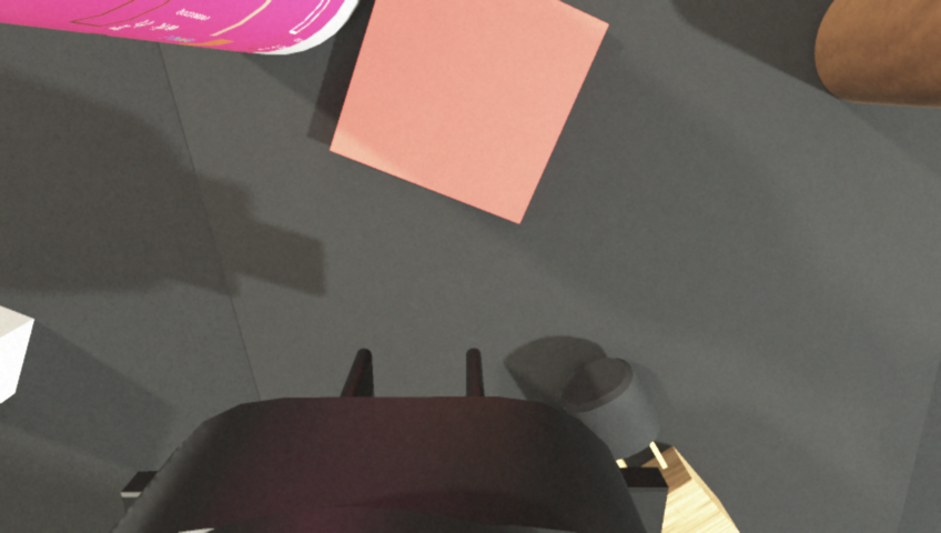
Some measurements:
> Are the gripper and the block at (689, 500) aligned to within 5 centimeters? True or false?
false
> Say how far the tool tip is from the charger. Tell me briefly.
6.6 centimeters in a straight line.
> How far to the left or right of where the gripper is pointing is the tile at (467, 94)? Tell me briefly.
About 1.3 centimeters right, I think.
